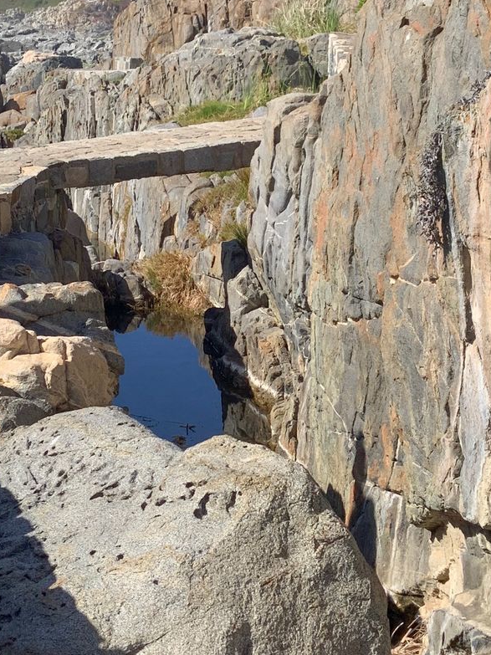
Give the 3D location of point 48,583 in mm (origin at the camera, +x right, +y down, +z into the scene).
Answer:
(-670, 867, 3970)

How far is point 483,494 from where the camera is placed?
5.49 m

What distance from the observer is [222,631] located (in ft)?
12.0

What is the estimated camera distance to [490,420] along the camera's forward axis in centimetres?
546

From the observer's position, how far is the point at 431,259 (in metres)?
6.08

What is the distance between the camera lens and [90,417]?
203 inches

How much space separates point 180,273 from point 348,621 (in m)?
11.1

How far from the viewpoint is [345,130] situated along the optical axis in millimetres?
7627

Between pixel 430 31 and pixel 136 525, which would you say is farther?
pixel 430 31

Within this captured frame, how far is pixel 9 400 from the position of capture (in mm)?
6736

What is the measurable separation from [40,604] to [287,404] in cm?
703

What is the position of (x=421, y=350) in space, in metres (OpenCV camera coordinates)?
(0.95, 0.13, 6.34)

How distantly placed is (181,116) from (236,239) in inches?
165

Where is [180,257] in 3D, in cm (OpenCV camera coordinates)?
(-84, -91, 1499)

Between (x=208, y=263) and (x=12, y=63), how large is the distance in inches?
1047

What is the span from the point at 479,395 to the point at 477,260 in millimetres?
659

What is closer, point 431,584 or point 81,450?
point 81,450

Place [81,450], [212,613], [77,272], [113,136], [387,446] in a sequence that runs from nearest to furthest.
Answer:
[212,613]
[81,450]
[387,446]
[77,272]
[113,136]

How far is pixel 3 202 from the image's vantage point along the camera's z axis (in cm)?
1026

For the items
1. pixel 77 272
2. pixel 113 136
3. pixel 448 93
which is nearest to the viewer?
pixel 448 93

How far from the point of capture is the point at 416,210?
6058mm

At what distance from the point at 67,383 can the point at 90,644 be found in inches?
137
